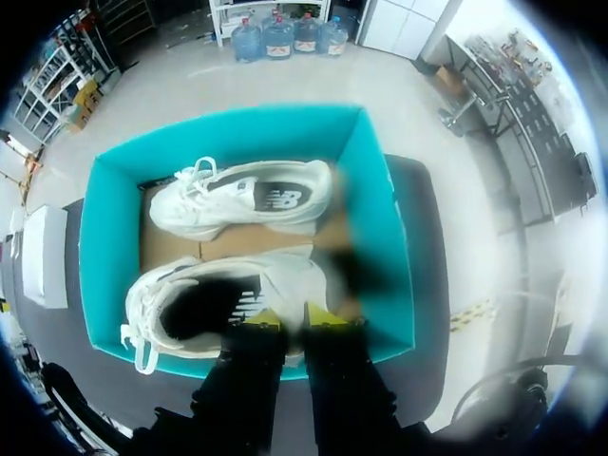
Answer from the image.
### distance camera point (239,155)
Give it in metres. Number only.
0.280

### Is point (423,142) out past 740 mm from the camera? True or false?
True.

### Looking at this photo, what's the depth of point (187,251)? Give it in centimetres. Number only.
30.6

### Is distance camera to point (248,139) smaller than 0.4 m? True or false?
True.

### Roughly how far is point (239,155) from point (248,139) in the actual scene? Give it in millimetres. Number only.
41

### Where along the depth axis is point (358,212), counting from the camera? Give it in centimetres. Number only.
27.7

